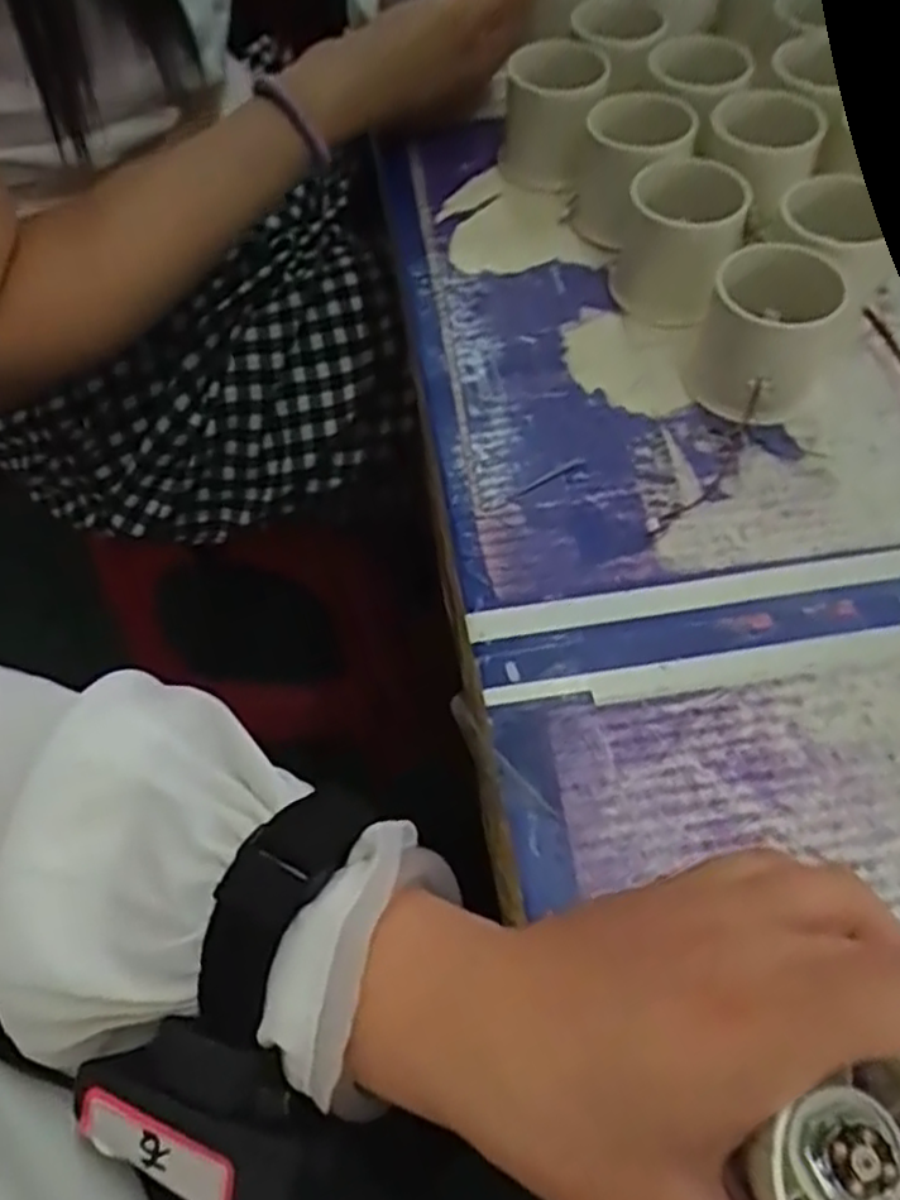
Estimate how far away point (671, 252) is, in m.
0.36
